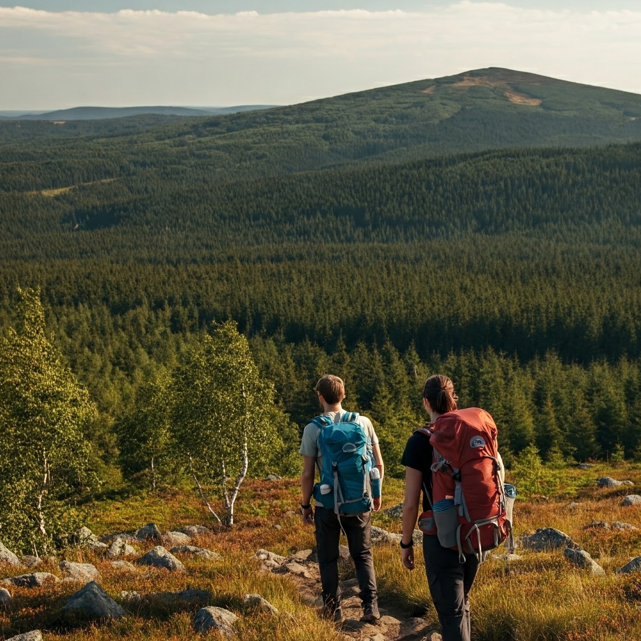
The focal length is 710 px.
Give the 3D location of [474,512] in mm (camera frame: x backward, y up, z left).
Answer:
(-6373, -1736, -1396)

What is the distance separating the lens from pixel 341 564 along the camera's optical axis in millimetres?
13161

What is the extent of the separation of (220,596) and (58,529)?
1627 centimetres

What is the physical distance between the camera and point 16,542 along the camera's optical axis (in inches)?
890

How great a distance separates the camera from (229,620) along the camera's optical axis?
8911 millimetres

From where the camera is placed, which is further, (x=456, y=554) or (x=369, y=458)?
(x=369, y=458)

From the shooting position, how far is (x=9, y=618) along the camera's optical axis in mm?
9605

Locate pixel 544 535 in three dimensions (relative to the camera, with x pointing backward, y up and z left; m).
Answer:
(-14.27, -4.37, -4.54)

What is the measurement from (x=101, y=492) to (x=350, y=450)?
48568 mm

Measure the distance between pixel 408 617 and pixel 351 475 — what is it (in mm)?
2980

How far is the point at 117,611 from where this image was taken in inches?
377

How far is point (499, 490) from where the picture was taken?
6.54 metres

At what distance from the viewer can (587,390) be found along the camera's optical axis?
246ft

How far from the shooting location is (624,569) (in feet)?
36.4

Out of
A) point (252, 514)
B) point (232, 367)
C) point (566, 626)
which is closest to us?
point (566, 626)

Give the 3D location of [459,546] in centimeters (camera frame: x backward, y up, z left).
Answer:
(-649, -208, -128)

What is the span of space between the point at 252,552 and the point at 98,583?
546 centimetres

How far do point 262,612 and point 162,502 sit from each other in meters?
42.6

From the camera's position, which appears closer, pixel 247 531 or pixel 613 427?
pixel 247 531

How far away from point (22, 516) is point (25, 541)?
35.8 inches

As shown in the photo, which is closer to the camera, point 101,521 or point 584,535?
point 584,535

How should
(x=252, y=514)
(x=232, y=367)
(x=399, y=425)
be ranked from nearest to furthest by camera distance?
(x=232, y=367), (x=252, y=514), (x=399, y=425)

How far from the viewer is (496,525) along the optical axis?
6.42m
